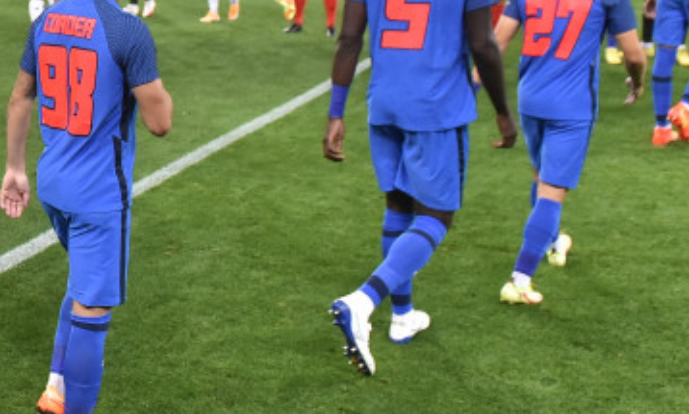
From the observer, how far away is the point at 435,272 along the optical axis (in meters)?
6.56

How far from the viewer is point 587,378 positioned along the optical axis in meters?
5.32

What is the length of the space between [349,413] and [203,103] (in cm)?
578

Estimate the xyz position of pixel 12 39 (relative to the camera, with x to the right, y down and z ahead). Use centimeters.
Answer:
(-407, -207, 1266)

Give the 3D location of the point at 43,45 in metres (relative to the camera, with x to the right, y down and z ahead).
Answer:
(-1.17, -0.63, 4.03)

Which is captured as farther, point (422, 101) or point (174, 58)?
point (174, 58)

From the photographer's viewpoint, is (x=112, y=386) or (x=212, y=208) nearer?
(x=112, y=386)

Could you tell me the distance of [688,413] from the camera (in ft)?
16.5

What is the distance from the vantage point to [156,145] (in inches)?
346

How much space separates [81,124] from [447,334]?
2.53m

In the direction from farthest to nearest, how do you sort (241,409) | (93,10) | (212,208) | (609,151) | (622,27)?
1. (609,151)
2. (212,208)
3. (622,27)
4. (241,409)
5. (93,10)

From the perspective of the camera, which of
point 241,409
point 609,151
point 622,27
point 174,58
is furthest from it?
point 174,58

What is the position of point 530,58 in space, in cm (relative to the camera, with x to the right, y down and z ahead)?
(102, -82, 603)

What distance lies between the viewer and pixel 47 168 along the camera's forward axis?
13.6ft

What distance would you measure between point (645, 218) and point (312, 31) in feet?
23.3

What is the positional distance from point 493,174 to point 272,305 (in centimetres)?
303

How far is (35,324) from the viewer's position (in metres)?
5.57

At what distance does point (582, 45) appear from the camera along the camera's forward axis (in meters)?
5.92

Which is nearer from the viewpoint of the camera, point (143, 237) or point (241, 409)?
point (241, 409)

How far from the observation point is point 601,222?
7509mm

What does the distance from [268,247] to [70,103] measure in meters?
2.87

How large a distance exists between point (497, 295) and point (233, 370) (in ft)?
5.91

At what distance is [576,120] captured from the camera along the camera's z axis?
5976 millimetres
